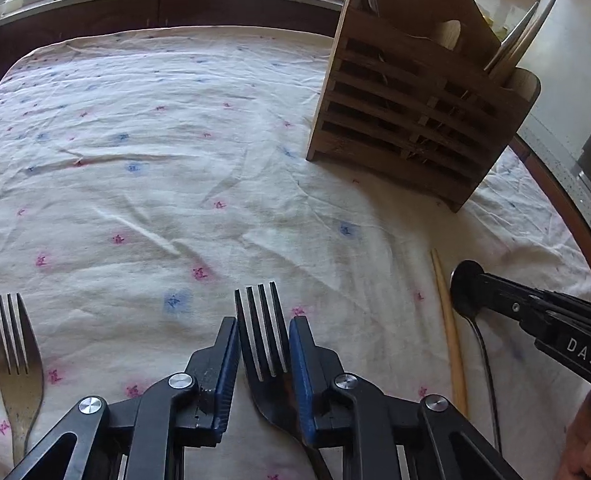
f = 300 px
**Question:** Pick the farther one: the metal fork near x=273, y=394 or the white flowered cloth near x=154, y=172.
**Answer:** the white flowered cloth

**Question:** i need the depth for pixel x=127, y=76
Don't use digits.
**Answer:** twenty-five centimetres

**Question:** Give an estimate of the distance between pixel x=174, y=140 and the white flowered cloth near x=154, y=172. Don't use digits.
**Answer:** four centimetres

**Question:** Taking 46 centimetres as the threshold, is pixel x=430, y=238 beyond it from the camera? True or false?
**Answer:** false

